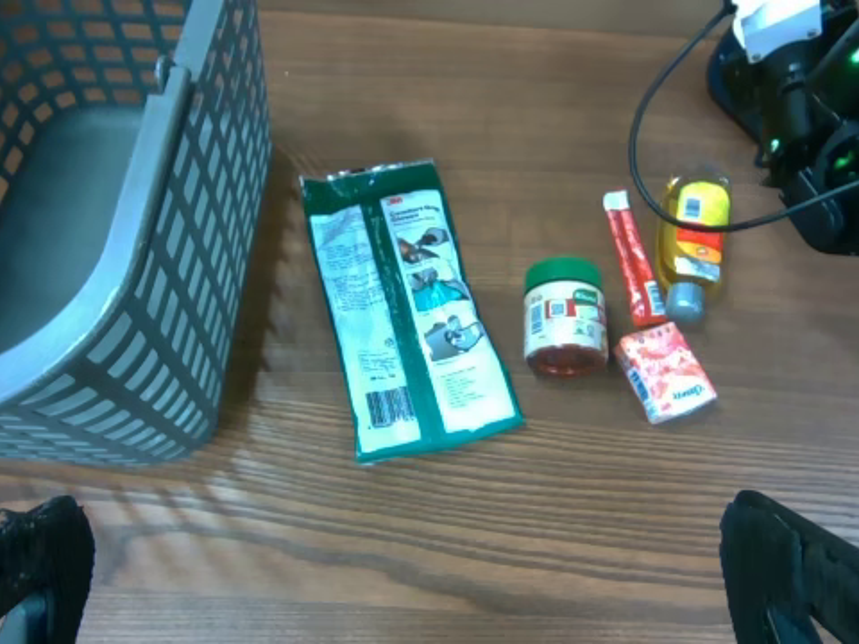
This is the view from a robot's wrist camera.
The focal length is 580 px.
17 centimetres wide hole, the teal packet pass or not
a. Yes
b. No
a.
